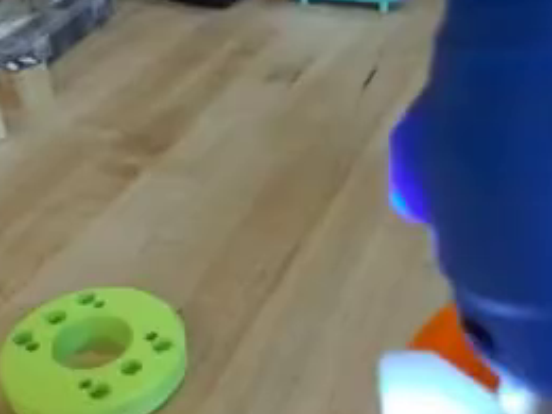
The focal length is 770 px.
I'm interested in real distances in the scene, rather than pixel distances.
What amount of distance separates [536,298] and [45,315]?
1.165ft

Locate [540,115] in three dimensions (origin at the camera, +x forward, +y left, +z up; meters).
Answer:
(0.073, -0.025, 0.009)

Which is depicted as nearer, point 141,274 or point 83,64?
point 141,274

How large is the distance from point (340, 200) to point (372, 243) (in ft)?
0.17

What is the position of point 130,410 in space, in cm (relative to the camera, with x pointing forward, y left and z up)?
(36.0, 6.7, -9.5)

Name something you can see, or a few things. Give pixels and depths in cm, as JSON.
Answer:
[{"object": "lime-green disc", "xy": [92, 359], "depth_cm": 39.7}]

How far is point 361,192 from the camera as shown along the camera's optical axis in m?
0.53

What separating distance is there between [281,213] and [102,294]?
13.8 centimetres

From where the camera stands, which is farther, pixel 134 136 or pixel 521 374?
pixel 134 136

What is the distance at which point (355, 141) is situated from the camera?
0.59 metres

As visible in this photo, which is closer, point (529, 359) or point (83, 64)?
point (529, 359)

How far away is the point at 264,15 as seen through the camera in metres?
0.80

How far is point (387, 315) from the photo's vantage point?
42.1cm

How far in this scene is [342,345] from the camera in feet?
1.32

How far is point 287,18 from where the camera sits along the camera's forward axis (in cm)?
79.8

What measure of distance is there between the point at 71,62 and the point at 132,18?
0.370ft

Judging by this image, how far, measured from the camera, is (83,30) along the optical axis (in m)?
0.76

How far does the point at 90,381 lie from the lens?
36.6 cm
